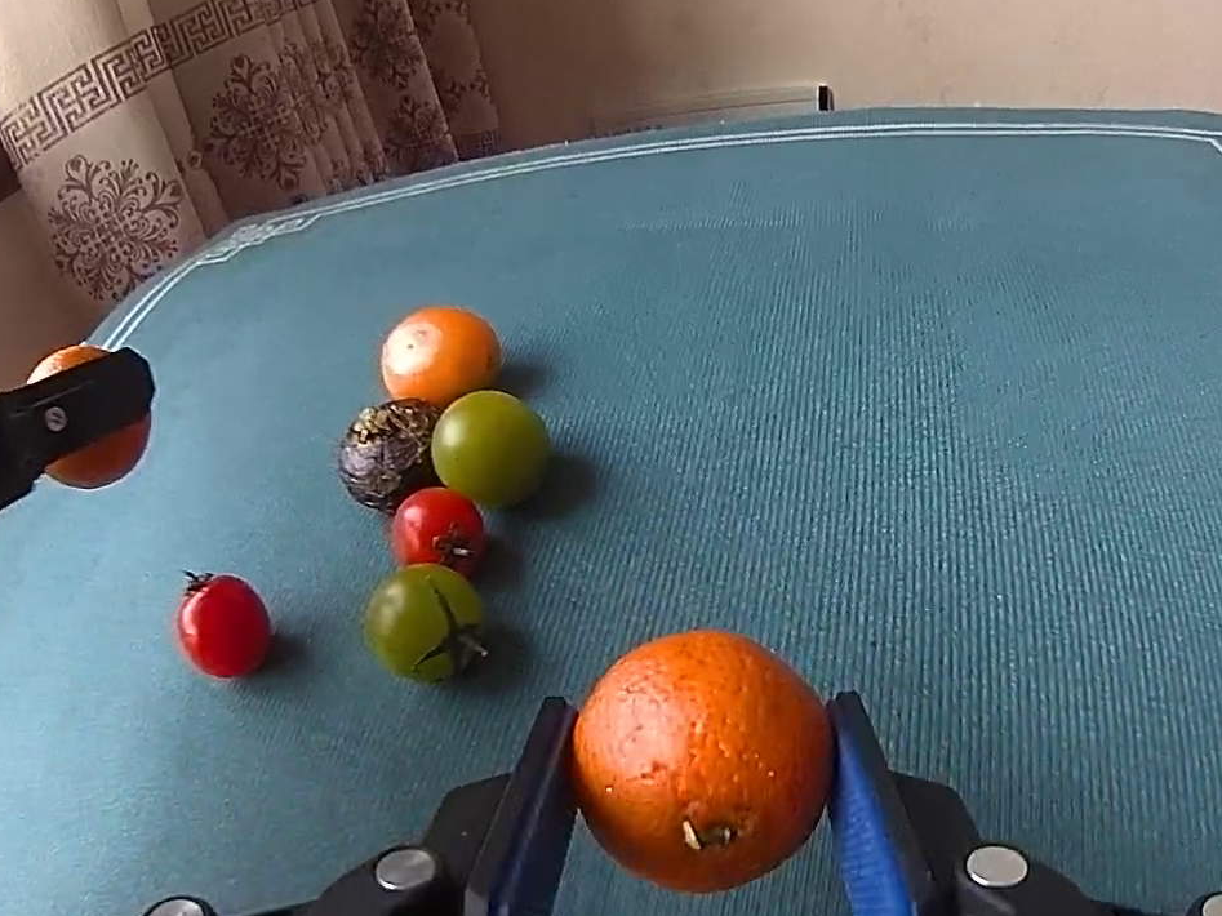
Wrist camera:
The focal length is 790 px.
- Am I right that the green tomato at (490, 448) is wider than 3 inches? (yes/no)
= No
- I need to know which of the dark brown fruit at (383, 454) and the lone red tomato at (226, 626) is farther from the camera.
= dark brown fruit
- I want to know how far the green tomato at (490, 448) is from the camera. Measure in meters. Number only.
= 0.215
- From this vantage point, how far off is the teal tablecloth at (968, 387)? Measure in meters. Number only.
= 0.235
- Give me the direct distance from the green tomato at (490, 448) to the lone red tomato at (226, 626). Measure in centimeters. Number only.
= 9.2
